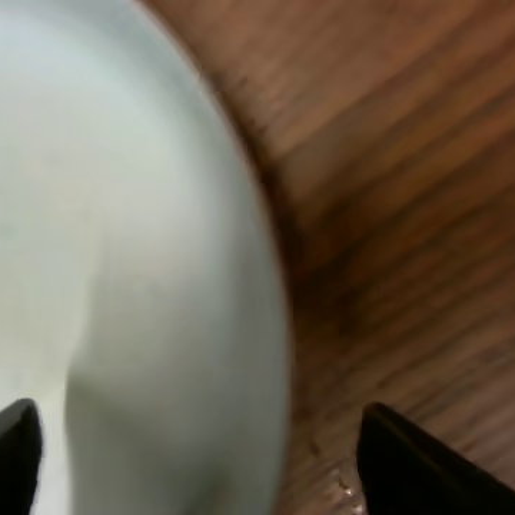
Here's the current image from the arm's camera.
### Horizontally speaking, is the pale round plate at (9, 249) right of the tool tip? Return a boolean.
False

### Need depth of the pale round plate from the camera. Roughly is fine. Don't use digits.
Twelve centimetres

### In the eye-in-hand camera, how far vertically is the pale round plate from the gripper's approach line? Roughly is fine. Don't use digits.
Up two centimetres

